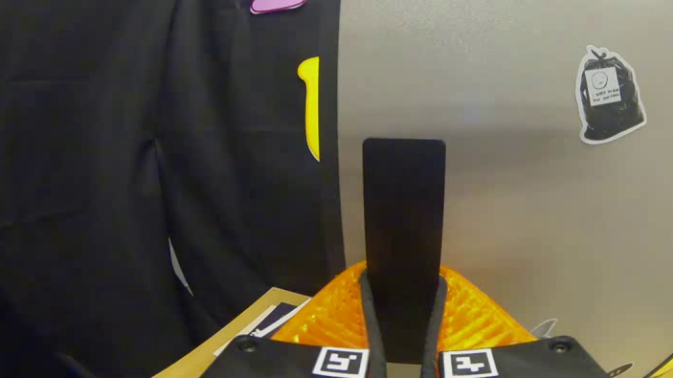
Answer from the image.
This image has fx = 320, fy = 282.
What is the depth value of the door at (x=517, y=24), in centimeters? about 10.6 centimeters
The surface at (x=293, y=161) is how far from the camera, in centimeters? about 84.5 centimeters
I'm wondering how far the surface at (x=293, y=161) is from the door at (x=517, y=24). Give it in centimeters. about 76.6 centimeters
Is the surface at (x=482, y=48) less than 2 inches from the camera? no
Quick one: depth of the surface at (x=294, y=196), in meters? about 0.870 meters
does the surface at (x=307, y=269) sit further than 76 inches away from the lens no
